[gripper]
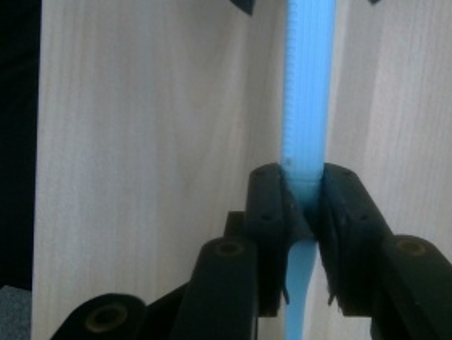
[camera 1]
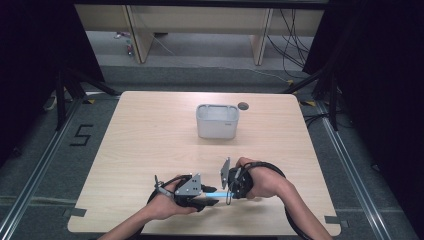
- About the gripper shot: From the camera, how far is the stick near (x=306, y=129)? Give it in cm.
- 8.2 cm
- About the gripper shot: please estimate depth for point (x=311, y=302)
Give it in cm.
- 14.8 cm
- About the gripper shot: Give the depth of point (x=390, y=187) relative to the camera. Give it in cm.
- 13.5 cm
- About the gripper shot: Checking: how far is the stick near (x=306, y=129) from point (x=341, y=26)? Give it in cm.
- 6.8 cm
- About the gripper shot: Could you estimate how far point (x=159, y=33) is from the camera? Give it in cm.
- 13.6 cm
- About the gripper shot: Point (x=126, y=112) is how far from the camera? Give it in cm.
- 14.3 cm
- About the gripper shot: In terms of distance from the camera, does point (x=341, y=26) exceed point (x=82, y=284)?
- no
